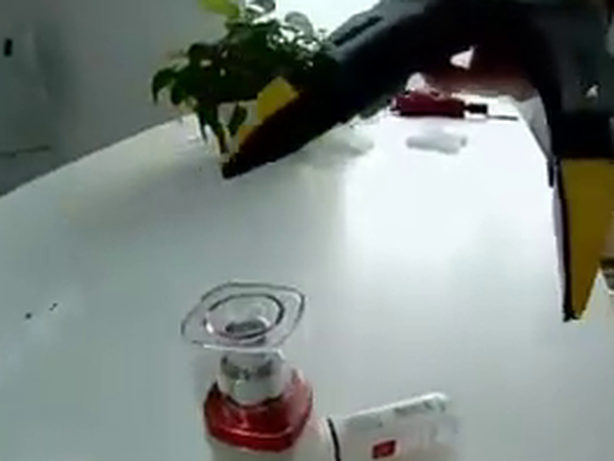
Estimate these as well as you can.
Seen from the camera, pixel (149, 193) lies at a depth of 86.6 cm.
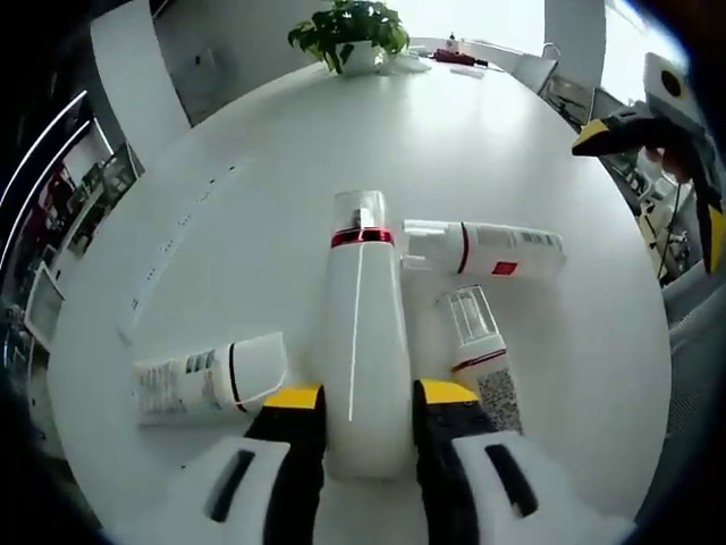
Seen from the camera, pixel (343, 144) lies at a depth of 27.3 cm.
